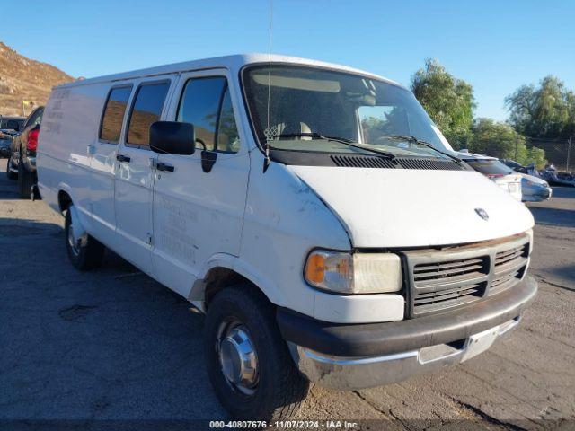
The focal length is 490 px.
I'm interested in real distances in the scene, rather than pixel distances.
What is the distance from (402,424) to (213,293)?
1.47 m

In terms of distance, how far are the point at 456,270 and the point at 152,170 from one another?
242cm

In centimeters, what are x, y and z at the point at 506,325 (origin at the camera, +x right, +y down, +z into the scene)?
(137, 69, 306)

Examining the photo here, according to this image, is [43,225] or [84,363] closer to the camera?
[84,363]

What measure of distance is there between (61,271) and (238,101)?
12.5 feet

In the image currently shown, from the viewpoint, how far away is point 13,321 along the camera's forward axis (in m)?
4.33

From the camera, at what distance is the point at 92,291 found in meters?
5.18

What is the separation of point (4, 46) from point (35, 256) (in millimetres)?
86470

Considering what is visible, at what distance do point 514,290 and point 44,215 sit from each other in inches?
338

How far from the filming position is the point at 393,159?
3.21 m

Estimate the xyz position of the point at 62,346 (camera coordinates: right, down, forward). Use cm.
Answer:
(-180, 105, 391)

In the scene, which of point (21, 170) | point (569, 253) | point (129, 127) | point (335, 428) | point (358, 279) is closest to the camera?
point (358, 279)

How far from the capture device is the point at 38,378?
3412 millimetres

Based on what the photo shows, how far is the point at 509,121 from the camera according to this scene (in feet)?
160

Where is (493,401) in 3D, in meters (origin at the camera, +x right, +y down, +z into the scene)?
(1.42, 1.28, 3.37)

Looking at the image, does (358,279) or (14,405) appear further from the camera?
(14,405)

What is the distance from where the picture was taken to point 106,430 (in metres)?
2.88

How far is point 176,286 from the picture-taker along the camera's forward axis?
3646 millimetres

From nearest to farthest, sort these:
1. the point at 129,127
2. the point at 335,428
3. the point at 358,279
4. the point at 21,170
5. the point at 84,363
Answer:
the point at 358,279
the point at 335,428
the point at 84,363
the point at 129,127
the point at 21,170

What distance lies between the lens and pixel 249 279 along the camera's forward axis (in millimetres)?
2795

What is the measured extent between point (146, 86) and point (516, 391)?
383cm

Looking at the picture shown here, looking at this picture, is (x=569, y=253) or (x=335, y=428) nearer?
(x=335, y=428)

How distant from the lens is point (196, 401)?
321 centimetres
